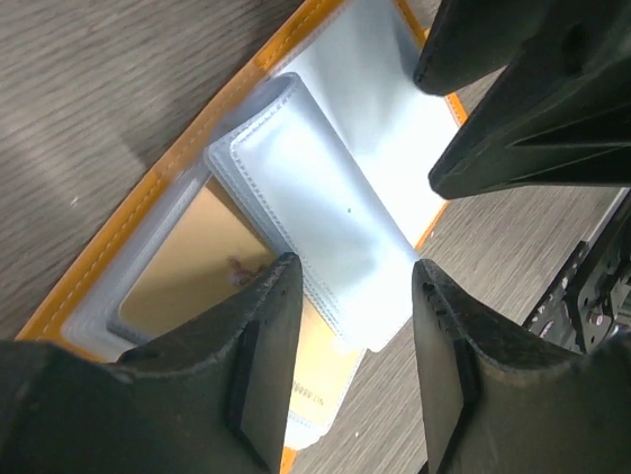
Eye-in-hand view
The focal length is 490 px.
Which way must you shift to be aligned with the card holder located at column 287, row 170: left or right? left
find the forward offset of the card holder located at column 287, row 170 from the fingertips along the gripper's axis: around 1.0 cm
